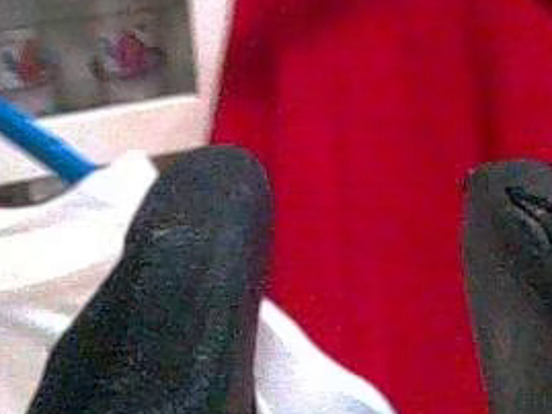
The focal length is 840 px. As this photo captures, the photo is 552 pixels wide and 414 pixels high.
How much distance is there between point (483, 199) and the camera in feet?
0.295

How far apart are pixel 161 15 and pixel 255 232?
82.7 cm

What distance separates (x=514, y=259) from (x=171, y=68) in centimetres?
84.5

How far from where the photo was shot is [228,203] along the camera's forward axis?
0.082 meters

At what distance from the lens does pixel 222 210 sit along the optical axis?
0.081m

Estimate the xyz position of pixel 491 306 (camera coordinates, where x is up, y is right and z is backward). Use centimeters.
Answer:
(-1.0, 2.3, -8.9)

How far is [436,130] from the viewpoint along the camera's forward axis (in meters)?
0.348

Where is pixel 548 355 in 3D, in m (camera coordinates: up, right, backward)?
(-0.013, 0.023, -0.072)

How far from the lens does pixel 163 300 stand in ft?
0.230

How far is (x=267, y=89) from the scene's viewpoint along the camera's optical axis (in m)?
0.376

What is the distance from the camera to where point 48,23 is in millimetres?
870

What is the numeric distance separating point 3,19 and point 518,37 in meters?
0.675

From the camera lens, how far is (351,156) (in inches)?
14.64

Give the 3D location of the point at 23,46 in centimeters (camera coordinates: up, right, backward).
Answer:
(16.8, -26.3, -87.1)

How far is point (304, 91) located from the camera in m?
0.369

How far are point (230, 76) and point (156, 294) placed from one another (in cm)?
31.7
